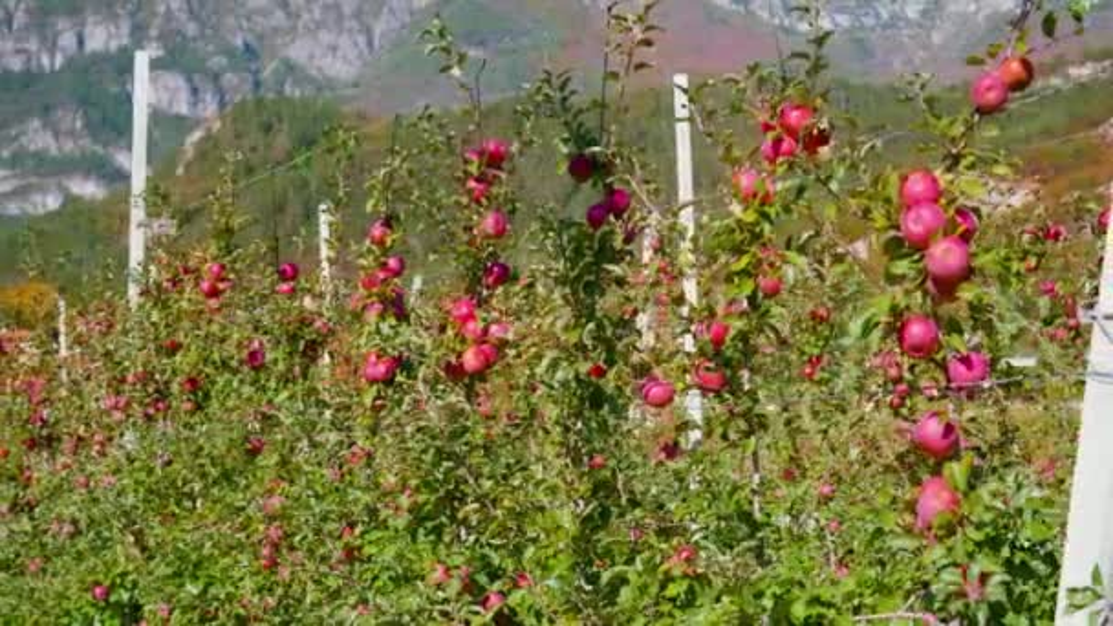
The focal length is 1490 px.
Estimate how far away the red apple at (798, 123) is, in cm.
310.8
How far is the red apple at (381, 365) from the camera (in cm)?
478.9
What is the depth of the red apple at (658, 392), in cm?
410.2
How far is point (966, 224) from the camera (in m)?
2.47
